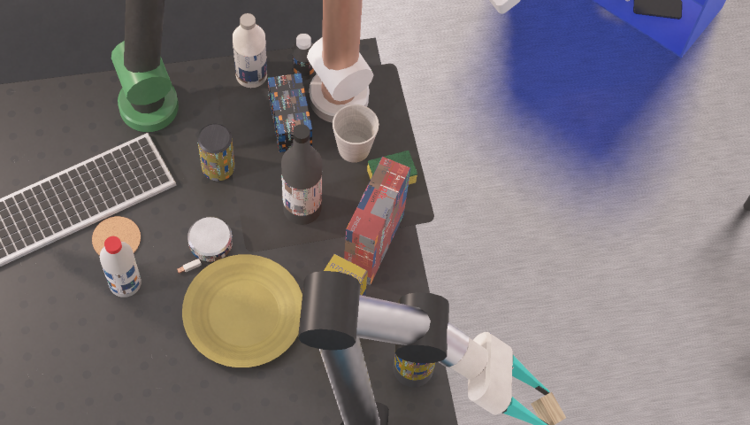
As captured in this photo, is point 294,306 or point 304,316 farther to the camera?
point 294,306

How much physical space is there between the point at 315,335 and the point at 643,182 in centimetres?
205.6

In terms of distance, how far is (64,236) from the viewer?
2.519m

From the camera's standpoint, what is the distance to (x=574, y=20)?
386.2 centimetres

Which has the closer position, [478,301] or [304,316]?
[304,316]

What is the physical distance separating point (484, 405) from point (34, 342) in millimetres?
906

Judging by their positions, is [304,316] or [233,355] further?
[233,355]

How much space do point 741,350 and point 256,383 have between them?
1.557 metres

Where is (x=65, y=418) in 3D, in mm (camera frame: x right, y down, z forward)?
(-564, 374, 2363)

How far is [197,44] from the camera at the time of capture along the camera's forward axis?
10.250ft

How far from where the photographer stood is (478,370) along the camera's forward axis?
2018 mm

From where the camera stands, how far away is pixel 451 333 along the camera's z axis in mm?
1990

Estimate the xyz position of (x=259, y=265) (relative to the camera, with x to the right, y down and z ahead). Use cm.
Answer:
(-22.2, 10.1, 249.8)

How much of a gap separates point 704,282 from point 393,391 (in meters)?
1.389

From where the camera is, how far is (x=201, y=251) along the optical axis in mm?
2484

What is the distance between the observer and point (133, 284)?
2.445m

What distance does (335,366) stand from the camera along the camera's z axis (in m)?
1.907
